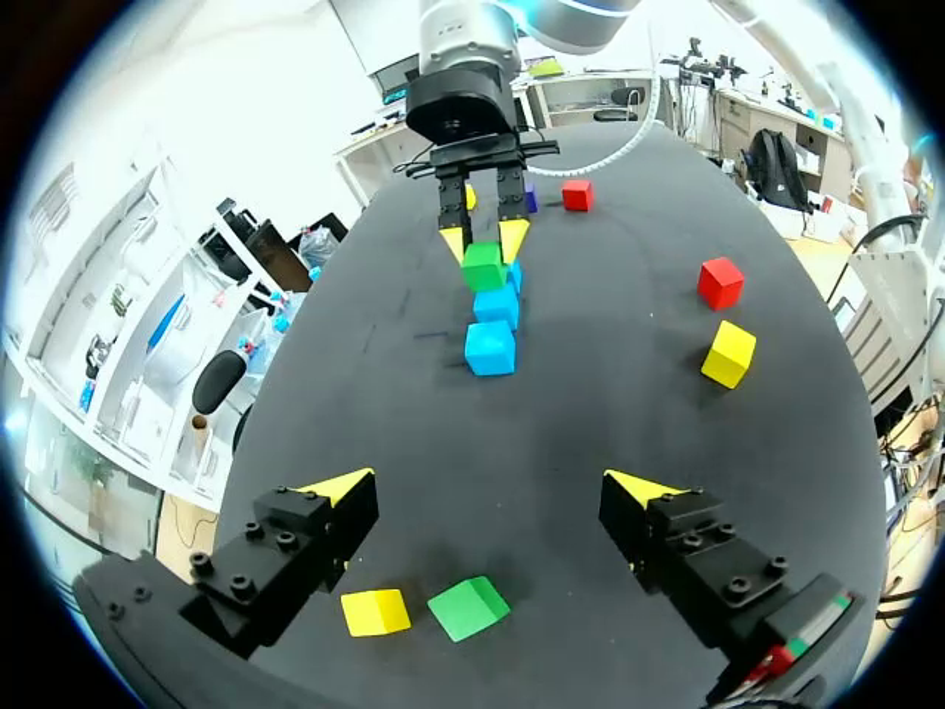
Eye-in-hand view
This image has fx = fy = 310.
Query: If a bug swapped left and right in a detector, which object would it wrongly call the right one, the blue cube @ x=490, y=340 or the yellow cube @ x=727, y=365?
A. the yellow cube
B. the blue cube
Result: B
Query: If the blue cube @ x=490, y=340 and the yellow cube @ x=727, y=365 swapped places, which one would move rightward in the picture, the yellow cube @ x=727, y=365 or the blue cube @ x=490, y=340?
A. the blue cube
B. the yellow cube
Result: A
